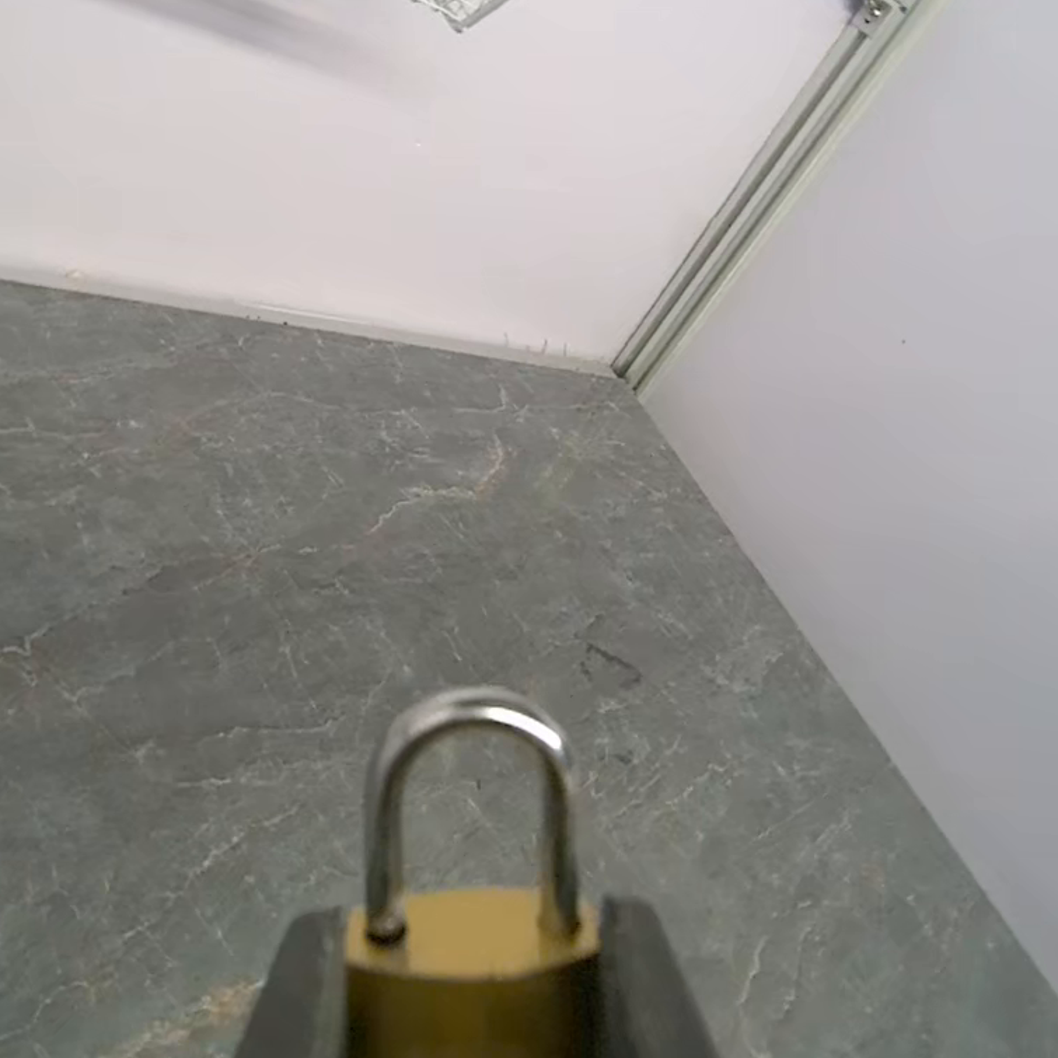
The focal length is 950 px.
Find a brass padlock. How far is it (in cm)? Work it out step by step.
Location: (468, 967)
Edges: (346, 941), (596, 941)
Size in the image = 596 − 346 = 250 px
Actual size ≈ 2.3 cm
Distance = focal length × actual size ÷ size in the image = 950 × 2.3 ÷ 250 = 8.7 cm
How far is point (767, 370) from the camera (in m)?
0.85
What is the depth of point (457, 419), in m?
0.72
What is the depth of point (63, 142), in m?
0.58
